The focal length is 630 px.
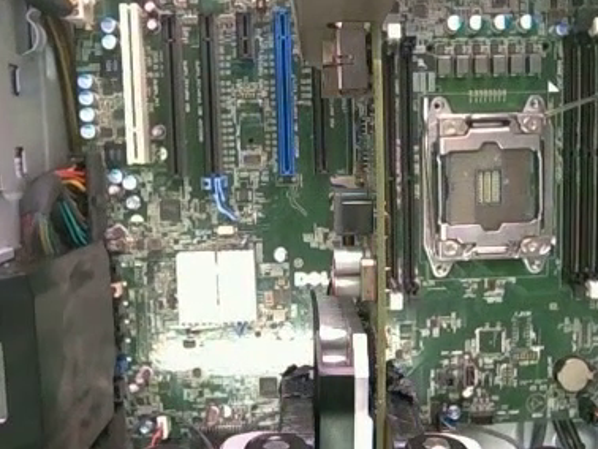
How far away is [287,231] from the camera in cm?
35.7

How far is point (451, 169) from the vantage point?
0.35 m

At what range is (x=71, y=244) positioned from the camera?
31.8cm

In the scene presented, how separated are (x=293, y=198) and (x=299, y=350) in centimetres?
8.9

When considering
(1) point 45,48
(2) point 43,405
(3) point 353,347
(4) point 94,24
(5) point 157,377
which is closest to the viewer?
(3) point 353,347

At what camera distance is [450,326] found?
0.37 metres

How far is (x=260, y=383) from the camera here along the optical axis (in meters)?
0.37

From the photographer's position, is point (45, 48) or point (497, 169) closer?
point (45, 48)

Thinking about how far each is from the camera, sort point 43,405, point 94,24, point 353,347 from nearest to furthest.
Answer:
point 353,347 < point 43,405 < point 94,24

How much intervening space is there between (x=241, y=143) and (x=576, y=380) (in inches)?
9.48

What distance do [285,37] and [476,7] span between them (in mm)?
109

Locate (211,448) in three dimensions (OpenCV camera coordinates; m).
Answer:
(-0.050, 0.129, 0.364)

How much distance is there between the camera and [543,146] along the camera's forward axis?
13.79 inches

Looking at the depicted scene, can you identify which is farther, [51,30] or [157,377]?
[157,377]

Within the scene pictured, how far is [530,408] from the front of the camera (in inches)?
14.69

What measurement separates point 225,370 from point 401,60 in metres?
0.20

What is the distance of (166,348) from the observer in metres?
0.36

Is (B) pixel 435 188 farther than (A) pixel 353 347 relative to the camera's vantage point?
Yes

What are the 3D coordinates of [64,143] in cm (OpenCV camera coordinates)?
(-12.8, -4.5, 34.1)

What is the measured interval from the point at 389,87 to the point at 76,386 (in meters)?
0.22

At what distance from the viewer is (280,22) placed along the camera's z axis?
1.111ft

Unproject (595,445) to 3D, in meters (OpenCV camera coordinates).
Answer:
(0.188, 0.140, 0.392)

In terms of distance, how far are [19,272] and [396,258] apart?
0.656ft
